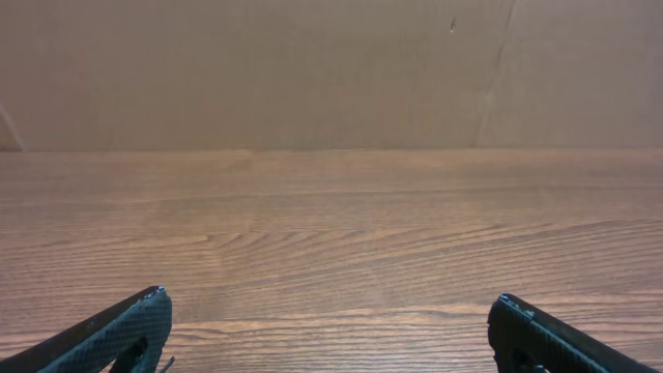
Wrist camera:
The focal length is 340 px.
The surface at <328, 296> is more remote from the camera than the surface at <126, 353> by 23.9 centimetres.
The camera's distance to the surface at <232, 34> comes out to 50.8 centimetres.
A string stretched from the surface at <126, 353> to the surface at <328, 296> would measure 25.2 centimetres.
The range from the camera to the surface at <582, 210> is 47.3 centimetres.
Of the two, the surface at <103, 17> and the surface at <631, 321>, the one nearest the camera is the surface at <631, 321>.
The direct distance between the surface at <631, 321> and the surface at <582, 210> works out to 20.5 centimetres.
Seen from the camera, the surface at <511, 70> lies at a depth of 59.7 centimetres.
